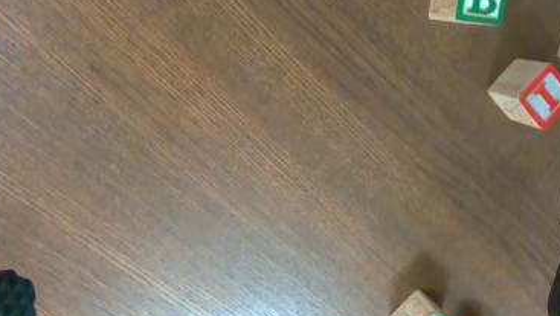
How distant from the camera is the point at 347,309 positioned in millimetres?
347

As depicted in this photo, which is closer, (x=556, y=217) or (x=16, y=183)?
(x=16, y=183)

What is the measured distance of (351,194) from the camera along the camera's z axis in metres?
0.322

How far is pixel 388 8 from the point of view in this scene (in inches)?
11.52

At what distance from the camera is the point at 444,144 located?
326mm

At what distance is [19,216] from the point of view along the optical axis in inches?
11.16

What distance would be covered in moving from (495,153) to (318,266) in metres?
0.142

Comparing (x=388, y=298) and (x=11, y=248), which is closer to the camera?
(x=11, y=248)

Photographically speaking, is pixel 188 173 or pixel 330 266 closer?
pixel 188 173

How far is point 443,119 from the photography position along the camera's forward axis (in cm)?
32.1

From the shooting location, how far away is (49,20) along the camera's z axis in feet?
0.842

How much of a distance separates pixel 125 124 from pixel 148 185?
39mm

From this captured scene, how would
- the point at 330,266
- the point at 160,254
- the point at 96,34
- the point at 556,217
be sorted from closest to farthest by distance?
the point at 96,34 < the point at 160,254 < the point at 330,266 < the point at 556,217

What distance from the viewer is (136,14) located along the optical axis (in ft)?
0.869

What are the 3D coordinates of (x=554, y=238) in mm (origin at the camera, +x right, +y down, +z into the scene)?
(201, 59, 367)

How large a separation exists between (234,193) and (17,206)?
12.3 centimetres

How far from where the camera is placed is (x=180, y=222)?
304 mm

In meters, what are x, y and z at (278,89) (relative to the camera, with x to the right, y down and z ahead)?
(-0.001, -0.041, 0.293)

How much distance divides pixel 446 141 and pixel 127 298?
226mm

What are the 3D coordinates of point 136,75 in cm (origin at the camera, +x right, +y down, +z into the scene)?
(-8.0, -4.6, 27.4)

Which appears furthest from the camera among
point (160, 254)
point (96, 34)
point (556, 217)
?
point (556, 217)

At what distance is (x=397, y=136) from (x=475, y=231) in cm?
9.5

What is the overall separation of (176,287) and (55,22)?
17.2 cm
